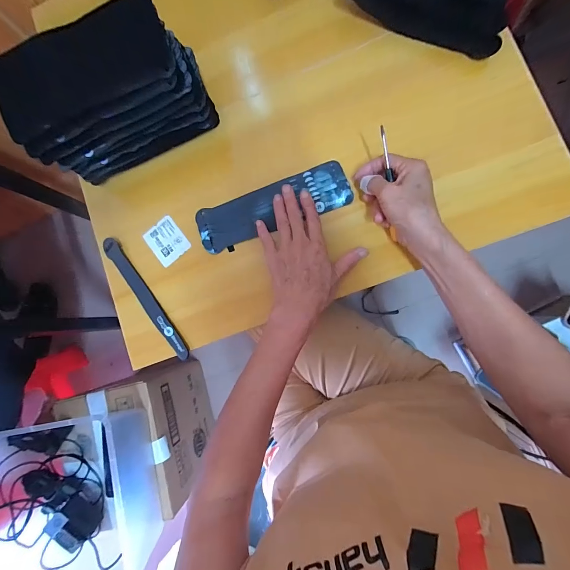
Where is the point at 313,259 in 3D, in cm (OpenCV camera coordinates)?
(3.1, -2.8, 35.5)

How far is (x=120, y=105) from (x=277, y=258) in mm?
245

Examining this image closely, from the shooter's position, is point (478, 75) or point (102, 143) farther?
point (478, 75)

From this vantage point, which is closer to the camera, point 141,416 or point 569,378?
point 569,378

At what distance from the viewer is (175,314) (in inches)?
16.27

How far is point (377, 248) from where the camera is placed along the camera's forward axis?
1.364ft

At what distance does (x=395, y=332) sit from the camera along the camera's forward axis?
0.875 meters

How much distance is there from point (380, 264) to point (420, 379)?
16.6cm

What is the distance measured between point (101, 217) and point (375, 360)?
0.448 metres

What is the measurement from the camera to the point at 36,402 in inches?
31.53

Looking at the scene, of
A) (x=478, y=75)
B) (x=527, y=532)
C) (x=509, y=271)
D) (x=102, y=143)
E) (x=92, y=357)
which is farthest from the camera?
(x=92, y=357)

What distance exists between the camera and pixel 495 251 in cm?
81.5

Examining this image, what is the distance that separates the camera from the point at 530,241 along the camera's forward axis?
79.6cm

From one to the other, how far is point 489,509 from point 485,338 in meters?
0.168

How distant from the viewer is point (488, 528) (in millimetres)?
184

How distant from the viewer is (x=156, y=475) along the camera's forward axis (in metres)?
0.615

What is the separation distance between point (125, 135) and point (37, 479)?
2.280 feet

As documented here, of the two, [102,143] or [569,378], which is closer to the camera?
[569,378]

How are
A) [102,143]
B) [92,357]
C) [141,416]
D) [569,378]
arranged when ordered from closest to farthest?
[569,378]
[102,143]
[141,416]
[92,357]

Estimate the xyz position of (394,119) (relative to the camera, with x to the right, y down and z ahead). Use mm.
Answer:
(165, -251, 488)

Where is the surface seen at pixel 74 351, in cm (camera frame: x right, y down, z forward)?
(-69.4, 21.9, 99.0)

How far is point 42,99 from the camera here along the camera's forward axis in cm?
32.8

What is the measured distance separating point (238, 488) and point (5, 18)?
0.767 meters
